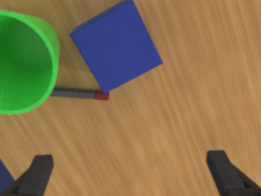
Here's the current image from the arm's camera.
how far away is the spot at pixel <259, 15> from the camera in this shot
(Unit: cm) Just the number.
28.9
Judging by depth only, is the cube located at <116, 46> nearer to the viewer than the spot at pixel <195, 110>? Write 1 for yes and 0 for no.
1
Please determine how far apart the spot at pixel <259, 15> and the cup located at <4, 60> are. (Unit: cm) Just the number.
24.1
